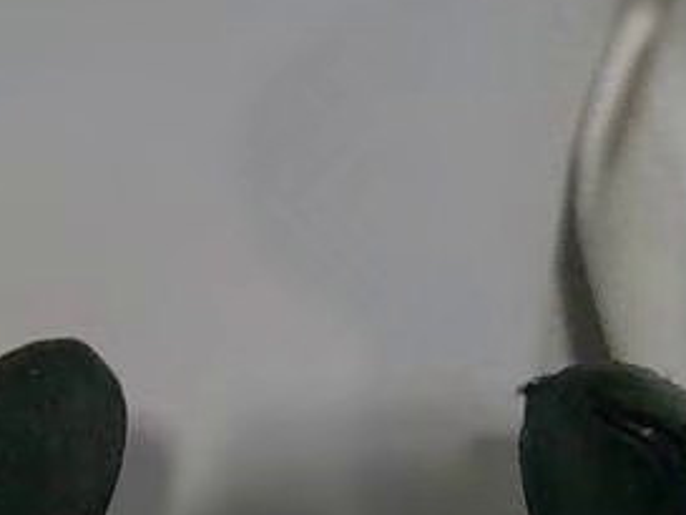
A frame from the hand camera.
Depth estimate for the spot at <647, 239>, please. I need it in inches.
6.1 in
Judging by depth only, is the spot at <624, 310> nearer to the viewer than the spot at <521, 149>? Return a boolean.
true
How far does the spot at <69, 347> lie from the point of view of this shot? I need it in inches.
3.9 in
What's the spatial distance between the spot at <521, 149> and the spot at <292, 184>? I need it in inches.
1.6 in
i need the depth for the spot at <453, 222>
I need it in inches.
6.8 in
how far is the spot at <69, 347> from the spot at <624, 310> in real life
I need it in inches.
3.2 in
